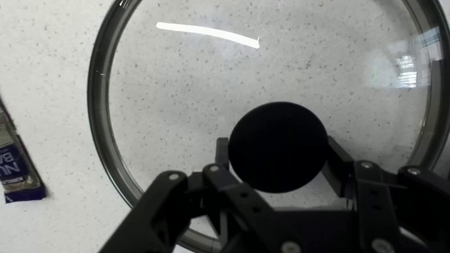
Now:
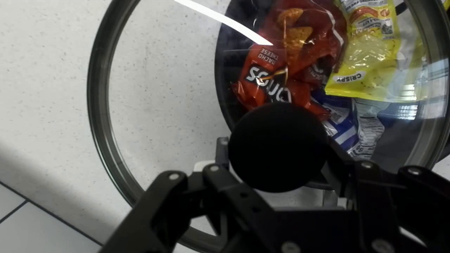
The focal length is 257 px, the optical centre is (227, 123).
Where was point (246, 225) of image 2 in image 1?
on the gripper
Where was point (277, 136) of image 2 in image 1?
moved
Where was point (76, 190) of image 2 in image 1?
out of view
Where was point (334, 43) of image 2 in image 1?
out of view
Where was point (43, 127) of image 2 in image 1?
out of view
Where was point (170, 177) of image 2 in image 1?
on the gripper
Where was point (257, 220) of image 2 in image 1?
on the gripper
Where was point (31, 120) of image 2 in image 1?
out of view
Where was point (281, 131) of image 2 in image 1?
moved
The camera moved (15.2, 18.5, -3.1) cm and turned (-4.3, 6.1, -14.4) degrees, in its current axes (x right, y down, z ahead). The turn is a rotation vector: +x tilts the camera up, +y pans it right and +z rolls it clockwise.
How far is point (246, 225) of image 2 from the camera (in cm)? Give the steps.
Match in image 1: it moves with the camera, so can't triangulate
Estimated depth ≈ 8.1 cm
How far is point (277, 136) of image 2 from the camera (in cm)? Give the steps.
Match in image 1: it moved, so can't triangulate
Estimated depth ≈ 14.8 cm
